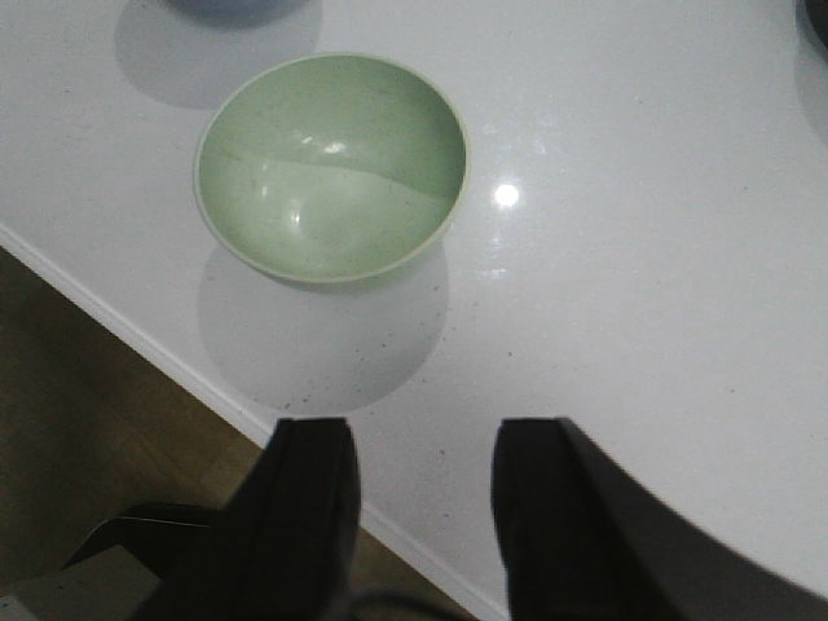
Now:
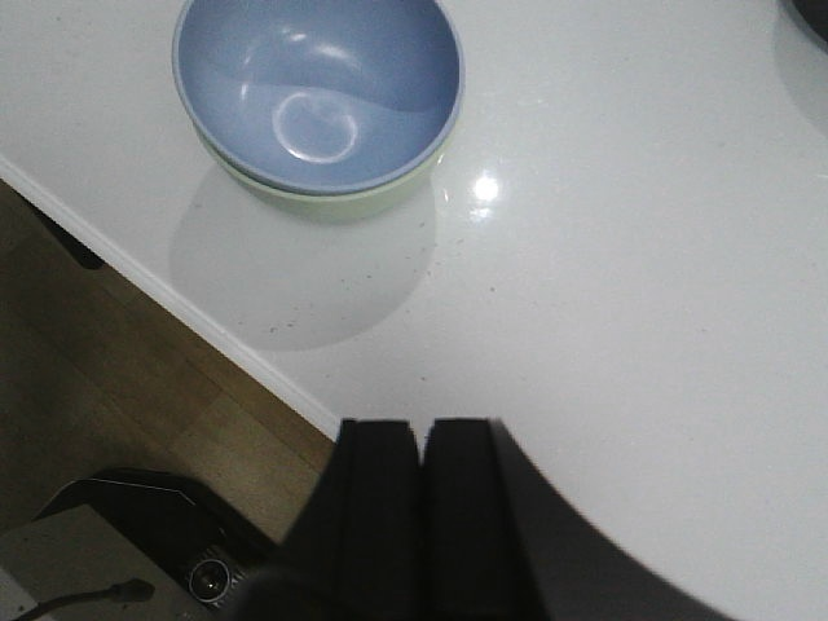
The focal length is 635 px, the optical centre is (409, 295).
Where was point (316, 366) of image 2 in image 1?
hidden
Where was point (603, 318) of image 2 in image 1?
[624, 380]
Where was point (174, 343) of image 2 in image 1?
hidden
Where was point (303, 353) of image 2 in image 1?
hidden
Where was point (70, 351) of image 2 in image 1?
[99, 387]
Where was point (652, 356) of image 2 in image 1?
[677, 419]
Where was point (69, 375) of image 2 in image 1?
[99, 412]
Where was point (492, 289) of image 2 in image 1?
[508, 353]
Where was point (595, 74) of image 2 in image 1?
[606, 121]
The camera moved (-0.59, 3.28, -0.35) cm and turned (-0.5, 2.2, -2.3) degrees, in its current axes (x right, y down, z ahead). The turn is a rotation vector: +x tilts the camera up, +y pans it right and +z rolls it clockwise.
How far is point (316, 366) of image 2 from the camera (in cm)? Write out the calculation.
In image 1: hidden, so can't triangulate
Estimated depth ≈ 31.6 cm
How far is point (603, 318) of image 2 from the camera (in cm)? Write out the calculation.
In image 1: (624, 380)
Lens distortion: small
Corrected for the turn = (624, 380) rotated by (0.5, -2.2, 2.3) degrees = (594, 381)
Disparity in y = 381 − 318 = 63 px
Pixels from centre = 381 − 295 = 86 px
Depth = (focal length × move down − pixels from centre × move ahead) ÷ disparity = (635 × 3.28 − 86 × (-0.35)) ÷ 63 = (2082.8 − (-30.1)) ÷ 63 = 2112.9 ÷ 63 = 33.5 cm
